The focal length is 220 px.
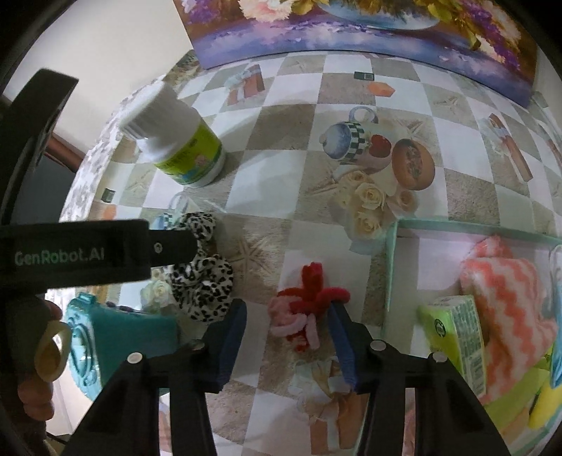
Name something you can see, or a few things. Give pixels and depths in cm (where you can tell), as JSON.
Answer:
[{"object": "flower painting", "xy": [351, 27]}, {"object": "coral zigzag cloth", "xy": [506, 298]}, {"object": "green tissue pack", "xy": [456, 336], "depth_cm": 7.2}, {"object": "mint tray", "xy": [392, 266]}]

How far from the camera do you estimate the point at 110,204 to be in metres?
0.23

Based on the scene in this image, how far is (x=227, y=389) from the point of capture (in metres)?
0.14

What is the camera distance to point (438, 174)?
13.8cm

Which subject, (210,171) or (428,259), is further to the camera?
(210,171)

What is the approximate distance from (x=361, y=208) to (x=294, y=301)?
0.273 ft

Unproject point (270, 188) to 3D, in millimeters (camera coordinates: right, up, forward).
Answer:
(-12, 49, 174)

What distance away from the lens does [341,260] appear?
0.15 metres

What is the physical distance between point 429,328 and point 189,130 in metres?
0.21

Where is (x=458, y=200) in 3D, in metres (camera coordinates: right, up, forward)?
(0.140, 0.038, 0.130)

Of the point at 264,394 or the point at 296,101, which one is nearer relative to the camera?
the point at 264,394

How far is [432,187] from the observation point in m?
0.14

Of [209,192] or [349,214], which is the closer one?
[349,214]

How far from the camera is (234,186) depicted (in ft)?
0.60

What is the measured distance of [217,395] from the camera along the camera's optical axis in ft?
0.47

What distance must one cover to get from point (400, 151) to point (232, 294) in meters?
0.18

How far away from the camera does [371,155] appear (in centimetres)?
15.8

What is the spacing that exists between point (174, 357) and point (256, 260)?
101 mm
